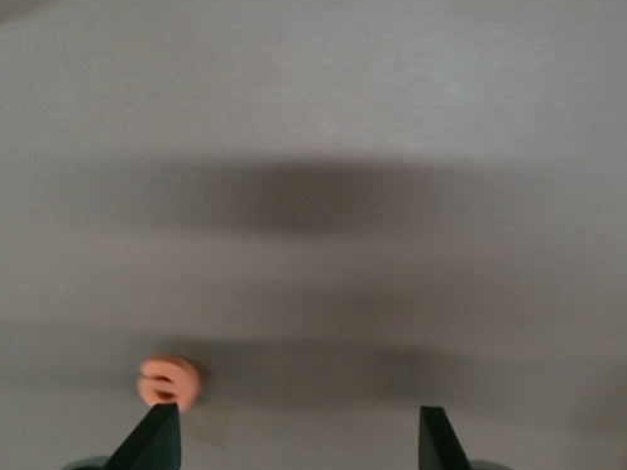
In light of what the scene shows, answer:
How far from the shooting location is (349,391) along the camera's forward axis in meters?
0.22

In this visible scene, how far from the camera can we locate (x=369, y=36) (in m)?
0.19

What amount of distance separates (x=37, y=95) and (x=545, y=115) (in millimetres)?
208

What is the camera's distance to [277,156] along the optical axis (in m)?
0.20

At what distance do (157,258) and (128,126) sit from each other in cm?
5.7

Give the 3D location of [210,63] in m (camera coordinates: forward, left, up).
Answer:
(0.199, 0.041, 0.069)

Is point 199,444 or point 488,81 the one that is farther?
point 199,444

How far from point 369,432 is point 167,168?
149mm

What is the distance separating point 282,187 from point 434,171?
2.46 inches

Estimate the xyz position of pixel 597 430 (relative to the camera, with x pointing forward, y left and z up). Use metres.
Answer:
(0.208, -0.126, -0.087)

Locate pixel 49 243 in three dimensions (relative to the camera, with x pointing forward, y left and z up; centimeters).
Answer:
(22.3, 11.8, -0.4)

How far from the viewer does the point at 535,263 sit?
199 millimetres

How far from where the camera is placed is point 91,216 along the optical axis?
8.60 inches

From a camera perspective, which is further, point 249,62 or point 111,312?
point 111,312

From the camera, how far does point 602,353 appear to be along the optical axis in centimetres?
20.2

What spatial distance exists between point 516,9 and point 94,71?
169 mm

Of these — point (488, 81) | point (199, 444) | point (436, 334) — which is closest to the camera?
point (488, 81)

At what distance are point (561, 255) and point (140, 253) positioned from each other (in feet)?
0.59

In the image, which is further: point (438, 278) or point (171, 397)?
point (171, 397)

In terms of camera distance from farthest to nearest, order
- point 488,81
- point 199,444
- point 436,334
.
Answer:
point 199,444, point 436,334, point 488,81

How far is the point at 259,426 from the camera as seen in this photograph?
9.01 inches

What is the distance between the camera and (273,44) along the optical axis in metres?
0.20

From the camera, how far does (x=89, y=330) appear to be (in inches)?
9.04
